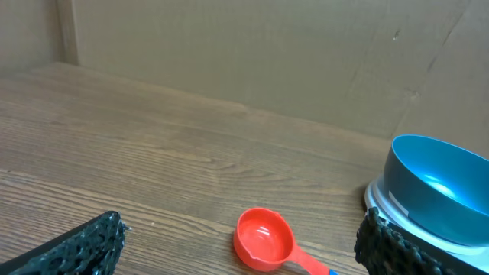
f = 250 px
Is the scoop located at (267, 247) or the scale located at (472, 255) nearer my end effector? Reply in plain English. The scoop is the nearer one.
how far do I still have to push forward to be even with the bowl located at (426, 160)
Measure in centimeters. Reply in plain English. Roughly 26.0 centimeters ahead of the tips.
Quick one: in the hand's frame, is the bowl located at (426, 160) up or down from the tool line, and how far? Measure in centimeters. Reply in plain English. The gripper's vertical error to the bowl located at (426, 160), expressed in its own frame, is 12.8 centimeters down.
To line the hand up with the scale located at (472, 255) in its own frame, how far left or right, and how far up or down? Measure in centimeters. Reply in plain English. The gripper should go 27.0 centimeters right and 18.2 centimeters down.
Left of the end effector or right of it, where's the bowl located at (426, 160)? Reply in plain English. Should be right.
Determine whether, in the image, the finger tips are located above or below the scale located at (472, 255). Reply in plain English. In the image, the finger tips are above the scale located at (472, 255).
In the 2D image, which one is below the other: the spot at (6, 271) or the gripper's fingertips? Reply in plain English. The spot at (6, 271) appears below the gripper's fingertips in the 2D image.
